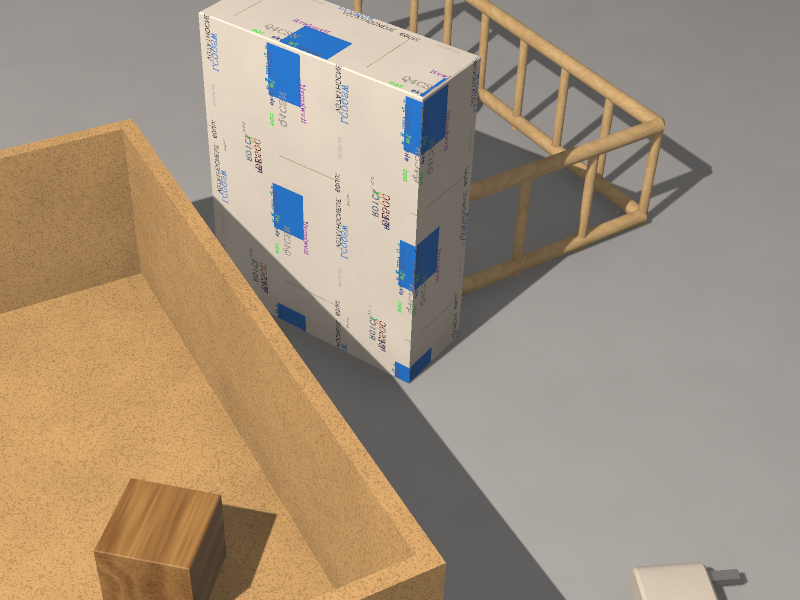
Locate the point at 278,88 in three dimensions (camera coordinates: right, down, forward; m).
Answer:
(-0.070, -0.122, 0.720)

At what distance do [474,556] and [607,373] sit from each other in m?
0.177

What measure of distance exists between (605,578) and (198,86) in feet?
1.922

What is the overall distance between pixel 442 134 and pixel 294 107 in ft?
0.297

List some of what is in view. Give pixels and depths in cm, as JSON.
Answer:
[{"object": "box", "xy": [342, 172], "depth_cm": 72.5}]

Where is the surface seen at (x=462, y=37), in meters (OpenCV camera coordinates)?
(0.058, -0.242, 1.150)

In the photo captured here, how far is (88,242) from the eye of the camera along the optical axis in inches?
32.62

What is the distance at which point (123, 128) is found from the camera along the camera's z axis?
79.1 cm

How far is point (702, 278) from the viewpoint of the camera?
885mm

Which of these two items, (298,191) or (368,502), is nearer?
(368,502)

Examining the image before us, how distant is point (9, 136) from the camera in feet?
3.275

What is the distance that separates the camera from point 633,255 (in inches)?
35.57

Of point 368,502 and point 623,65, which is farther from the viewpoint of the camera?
point 623,65

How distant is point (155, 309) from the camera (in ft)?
2.744

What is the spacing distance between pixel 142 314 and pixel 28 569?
8.40 inches

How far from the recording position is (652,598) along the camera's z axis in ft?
2.130

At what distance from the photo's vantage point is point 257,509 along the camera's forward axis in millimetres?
706

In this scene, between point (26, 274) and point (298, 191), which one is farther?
point (26, 274)
